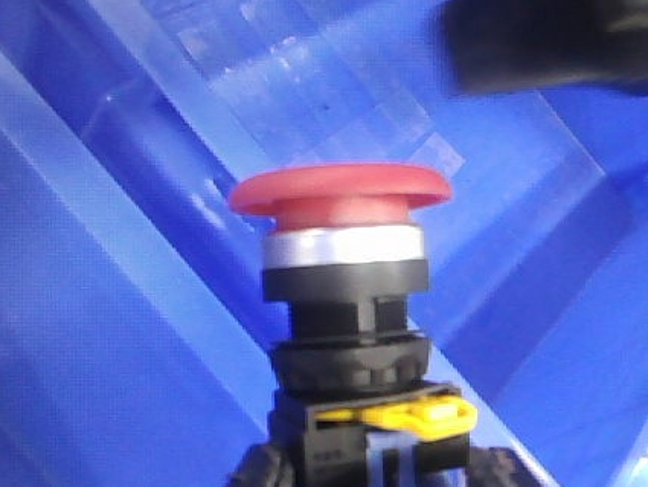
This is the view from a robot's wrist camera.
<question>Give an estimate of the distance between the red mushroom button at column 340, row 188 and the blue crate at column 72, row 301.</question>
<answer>approximately 14.2 centimetres</answer>
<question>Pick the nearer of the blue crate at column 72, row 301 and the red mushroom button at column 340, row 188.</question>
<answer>the red mushroom button</answer>
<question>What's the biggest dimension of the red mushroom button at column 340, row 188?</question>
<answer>approximately 3.4 centimetres</answer>
